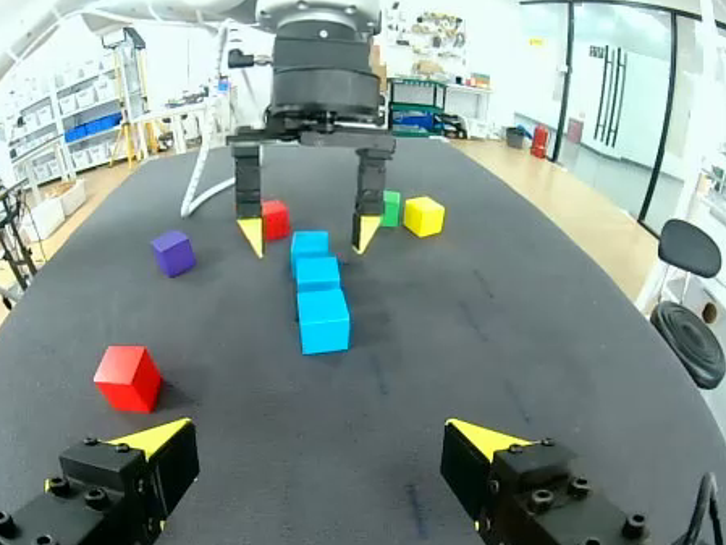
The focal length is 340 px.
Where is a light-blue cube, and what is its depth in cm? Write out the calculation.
Position in the image: (324, 312)
Edge pixels: (321, 291), (327, 351)
Span in the image = √((327 - 321)² + (351 - 291)²) = 60 px
True span ≈ 3.9 cm
Depth = focal length × true span / span in the image = 340 × 3.9 / 60 = 22.1 cm
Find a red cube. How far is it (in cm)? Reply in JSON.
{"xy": [125, 377], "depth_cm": 16.8}
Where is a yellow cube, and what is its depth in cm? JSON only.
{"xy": [424, 215], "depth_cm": 32.9}
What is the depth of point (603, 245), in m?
1.84
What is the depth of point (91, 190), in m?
2.85
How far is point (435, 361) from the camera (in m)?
0.22
